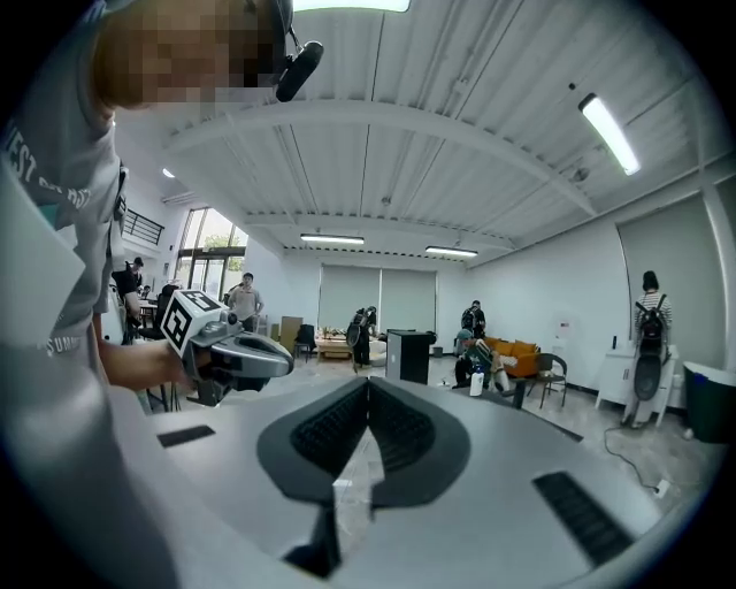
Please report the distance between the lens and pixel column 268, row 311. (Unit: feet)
Around 14.4 feet
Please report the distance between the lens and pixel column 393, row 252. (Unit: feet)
Around 15.2 feet
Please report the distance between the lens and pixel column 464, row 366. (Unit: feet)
Around 7.5 feet
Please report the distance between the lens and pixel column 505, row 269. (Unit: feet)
Around 11.5 feet
